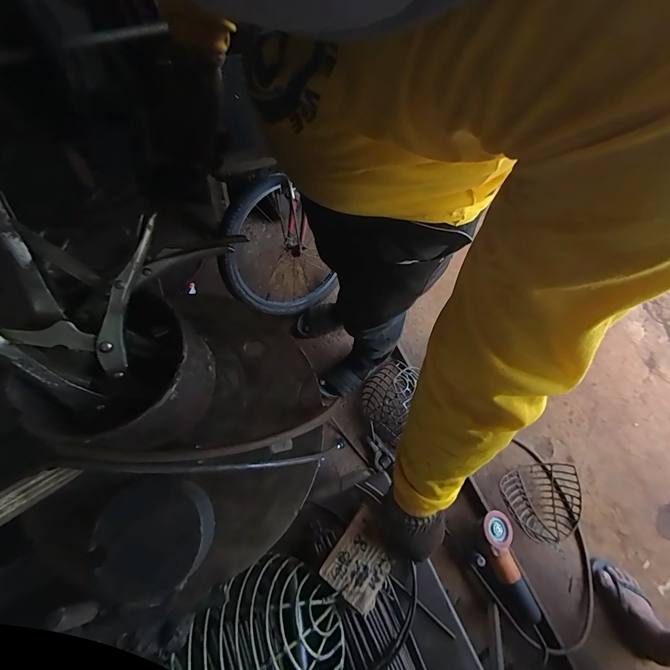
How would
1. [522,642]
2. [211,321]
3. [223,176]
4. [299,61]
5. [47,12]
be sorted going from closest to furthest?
[299,61] < [211,321] < [47,12] < [522,642] < [223,176]

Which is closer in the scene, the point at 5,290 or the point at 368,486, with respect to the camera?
the point at 5,290

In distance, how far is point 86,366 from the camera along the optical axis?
0.245 m

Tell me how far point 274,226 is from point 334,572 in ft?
4.005

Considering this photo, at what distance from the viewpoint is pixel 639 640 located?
940 mm

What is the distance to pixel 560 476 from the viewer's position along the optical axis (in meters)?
1.059

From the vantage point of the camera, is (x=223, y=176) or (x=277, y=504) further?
(x=223, y=176)

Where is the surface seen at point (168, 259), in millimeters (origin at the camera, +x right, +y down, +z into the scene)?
(-117, -53, 244)

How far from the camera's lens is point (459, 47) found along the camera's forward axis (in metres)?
0.145

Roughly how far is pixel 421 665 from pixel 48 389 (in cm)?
57.9

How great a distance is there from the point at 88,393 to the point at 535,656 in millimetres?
1185

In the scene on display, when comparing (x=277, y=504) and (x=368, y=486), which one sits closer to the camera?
(x=277, y=504)

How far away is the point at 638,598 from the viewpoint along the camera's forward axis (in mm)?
925

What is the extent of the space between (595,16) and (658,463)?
1561 millimetres

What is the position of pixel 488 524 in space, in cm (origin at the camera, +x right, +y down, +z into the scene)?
(41.0, 50.5, 92.6)

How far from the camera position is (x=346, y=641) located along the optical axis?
48.5 centimetres

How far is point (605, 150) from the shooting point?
12.3 cm

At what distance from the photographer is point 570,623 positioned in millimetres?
932

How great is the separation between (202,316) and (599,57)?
1.008 ft

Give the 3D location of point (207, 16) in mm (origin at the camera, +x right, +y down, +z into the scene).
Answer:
(-369, -922, 1003)

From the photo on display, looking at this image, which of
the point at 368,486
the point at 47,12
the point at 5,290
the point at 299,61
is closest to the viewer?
the point at 299,61

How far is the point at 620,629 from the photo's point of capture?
973 mm

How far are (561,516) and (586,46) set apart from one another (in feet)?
4.095
